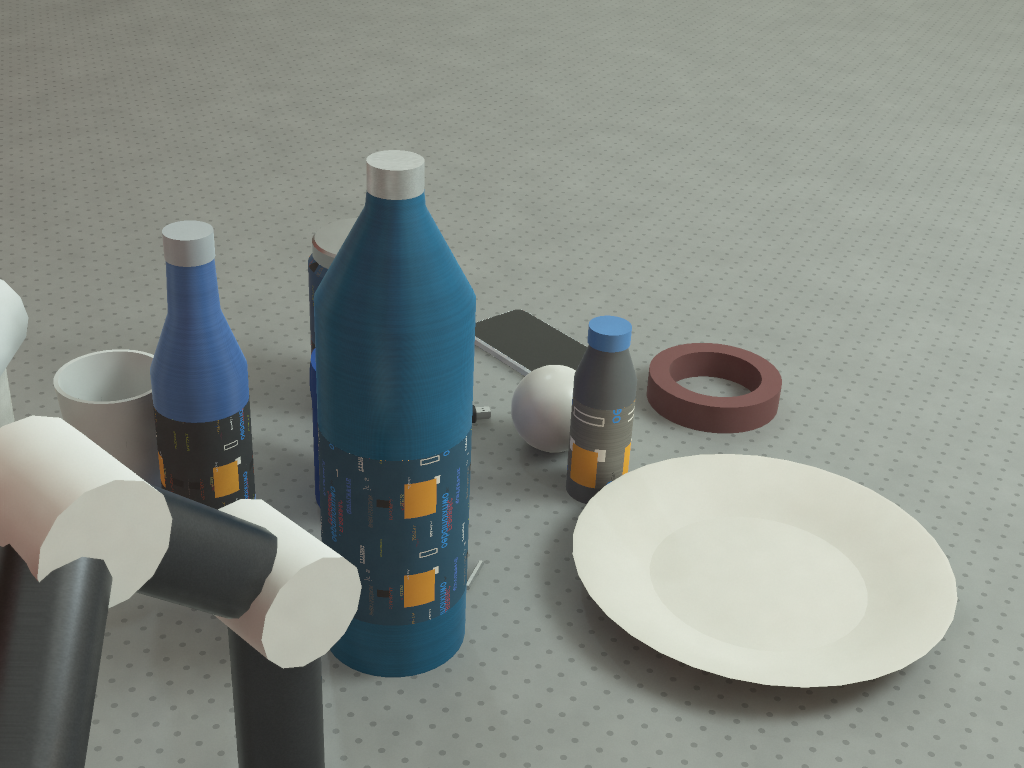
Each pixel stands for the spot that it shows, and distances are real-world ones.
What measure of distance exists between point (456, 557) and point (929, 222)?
0.888m

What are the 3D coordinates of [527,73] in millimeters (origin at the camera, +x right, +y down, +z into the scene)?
(22, -437, 1895)

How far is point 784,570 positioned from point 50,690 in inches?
22.62

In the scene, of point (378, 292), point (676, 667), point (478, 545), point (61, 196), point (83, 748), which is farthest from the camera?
point (61, 196)

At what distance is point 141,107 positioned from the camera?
1.697 metres

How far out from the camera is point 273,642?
56.3cm

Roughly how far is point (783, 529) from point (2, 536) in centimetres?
60.8

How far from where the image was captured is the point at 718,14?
2.231 m

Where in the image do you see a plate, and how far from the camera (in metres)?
[764,570], 0.912 metres

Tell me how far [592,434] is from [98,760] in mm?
391

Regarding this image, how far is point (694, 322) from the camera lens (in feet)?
4.071

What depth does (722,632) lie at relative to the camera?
85.4 centimetres

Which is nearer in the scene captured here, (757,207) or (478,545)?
(478,545)

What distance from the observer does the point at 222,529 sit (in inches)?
21.30

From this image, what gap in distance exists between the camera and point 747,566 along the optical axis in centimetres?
91.5

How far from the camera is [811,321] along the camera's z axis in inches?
49.34

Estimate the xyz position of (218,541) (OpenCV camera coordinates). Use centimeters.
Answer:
(-11.7, 6.3, 53.6)

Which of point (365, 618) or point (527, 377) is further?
point (527, 377)
